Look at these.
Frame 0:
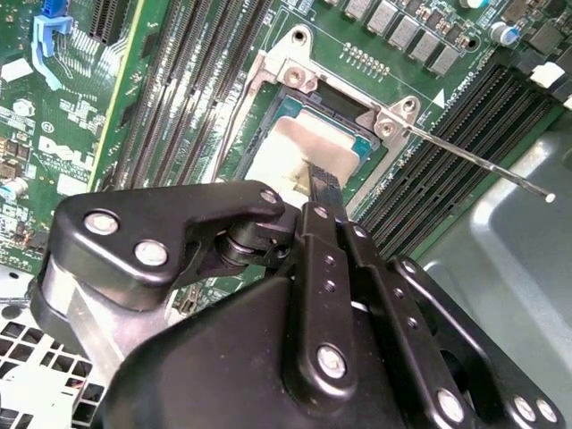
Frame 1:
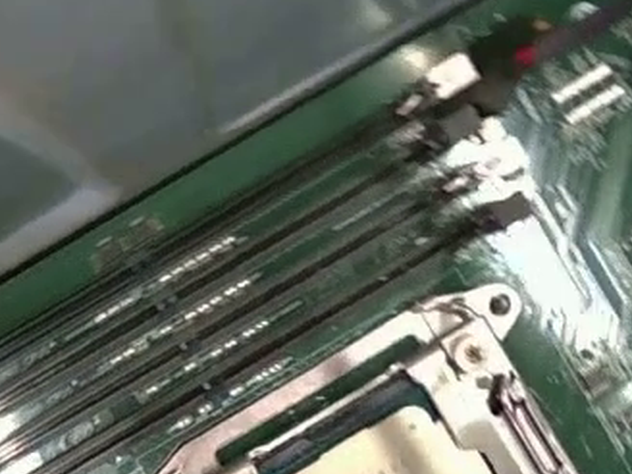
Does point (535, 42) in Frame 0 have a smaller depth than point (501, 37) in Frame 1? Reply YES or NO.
YES
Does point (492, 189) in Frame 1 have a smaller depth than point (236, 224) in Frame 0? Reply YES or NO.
NO
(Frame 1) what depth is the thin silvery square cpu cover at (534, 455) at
around 171 mm
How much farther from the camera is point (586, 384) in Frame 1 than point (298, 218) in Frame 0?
58 mm
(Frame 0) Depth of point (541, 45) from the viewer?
around 136 mm
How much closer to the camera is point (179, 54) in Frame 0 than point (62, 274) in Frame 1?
29 mm
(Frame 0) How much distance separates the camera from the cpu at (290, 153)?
around 159 mm
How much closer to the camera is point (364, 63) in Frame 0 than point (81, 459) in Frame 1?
22 mm
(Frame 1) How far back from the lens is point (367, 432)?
around 166 mm
